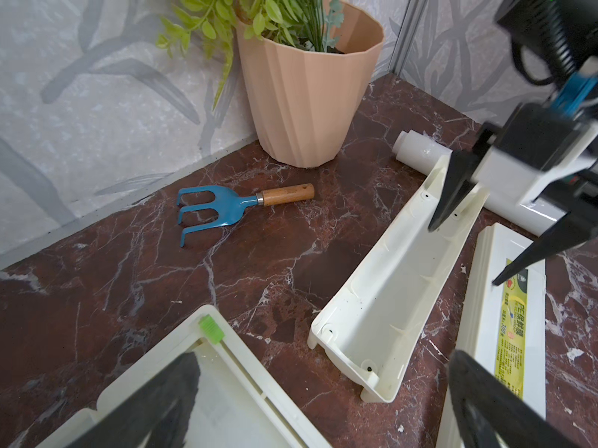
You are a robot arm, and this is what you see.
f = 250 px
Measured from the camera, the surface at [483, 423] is 7.2 centimeters away.
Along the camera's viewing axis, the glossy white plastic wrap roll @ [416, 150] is 42.4 centimeters out.
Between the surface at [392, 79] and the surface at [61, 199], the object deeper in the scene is the surface at [392, 79].
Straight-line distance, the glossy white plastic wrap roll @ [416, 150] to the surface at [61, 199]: 52.2 centimeters.
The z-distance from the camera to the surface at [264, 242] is 35.4 centimeters.
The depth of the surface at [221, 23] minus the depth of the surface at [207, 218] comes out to -11.0 centimeters.
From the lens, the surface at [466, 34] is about 57.7 centimeters away.
